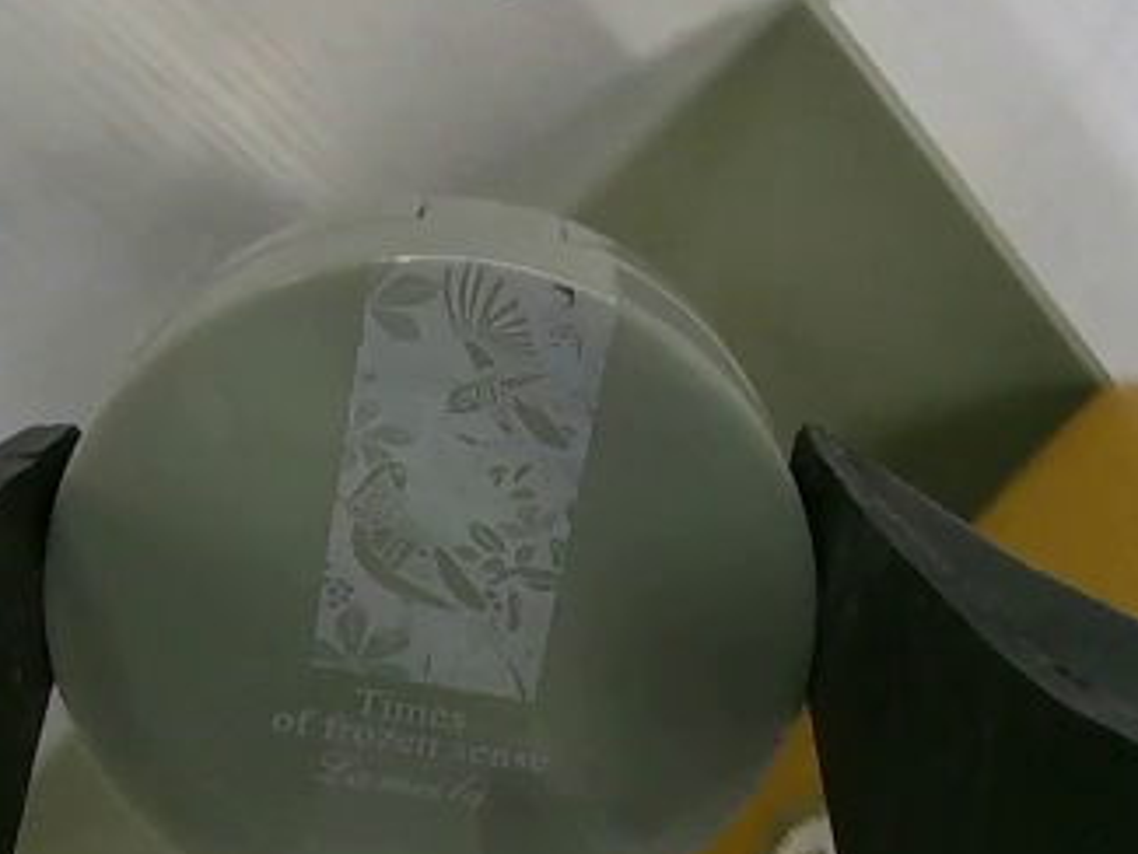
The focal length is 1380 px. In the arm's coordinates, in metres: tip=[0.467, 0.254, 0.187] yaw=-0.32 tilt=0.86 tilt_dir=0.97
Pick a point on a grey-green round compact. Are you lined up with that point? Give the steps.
Grey-green round compact: at (435, 554)
Going straight down, the gripper lands at: (436, 463)
Offset right in the image ≈ -0.006 m
Offset up in the image ≈ -0.005 m
Image right, in the arm's axes = (cos(yaw), sin(yaw)) = (cos(-0.32), sin(-0.32)) = (0.949, -0.315)
Image up, in the arm's axes = (-sin(yaw), cos(yaw)) = (0.315, 0.949)
Move = offset right × image right + offset up × image up = -0.006 × (0.949, -0.315) + (-0.005) × (0.315, 0.949) = (-0.007, -0.003) m
New position = tip + move = (0.467, 0.254) + (-0.007, -0.003) = (0.460, 0.251) m
Length of the move = √((-0.007)² + (-0.003)²) = 0.008 m
Lined up (within 0.02 m)? 0.008 < 0.02, so yes
